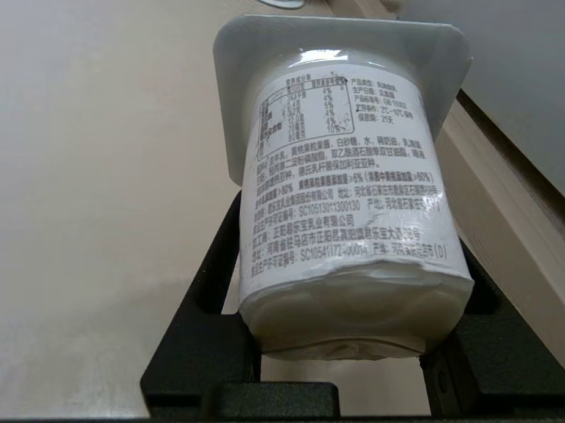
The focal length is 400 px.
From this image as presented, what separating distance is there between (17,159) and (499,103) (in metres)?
0.303

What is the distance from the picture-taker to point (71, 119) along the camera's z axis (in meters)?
0.207

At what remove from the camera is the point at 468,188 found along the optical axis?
23.1 centimetres

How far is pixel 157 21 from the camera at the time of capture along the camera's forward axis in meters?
0.300

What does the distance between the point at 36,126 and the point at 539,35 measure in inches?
11.95

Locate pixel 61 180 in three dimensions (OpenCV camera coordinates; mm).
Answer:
(-97, -14, 179)

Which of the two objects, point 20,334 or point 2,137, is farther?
point 2,137

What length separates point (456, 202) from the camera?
0.759 feet

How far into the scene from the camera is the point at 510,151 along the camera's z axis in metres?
0.296

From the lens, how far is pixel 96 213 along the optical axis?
0.565 ft

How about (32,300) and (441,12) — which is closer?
(32,300)

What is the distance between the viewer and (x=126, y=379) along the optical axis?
131mm

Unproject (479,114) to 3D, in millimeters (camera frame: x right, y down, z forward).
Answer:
(159, -79, 318)

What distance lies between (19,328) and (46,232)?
0.132 ft

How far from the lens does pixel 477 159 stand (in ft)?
0.812

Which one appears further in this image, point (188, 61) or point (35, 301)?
point (188, 61)

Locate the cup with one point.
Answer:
(343, 209)

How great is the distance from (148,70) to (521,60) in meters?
0.250
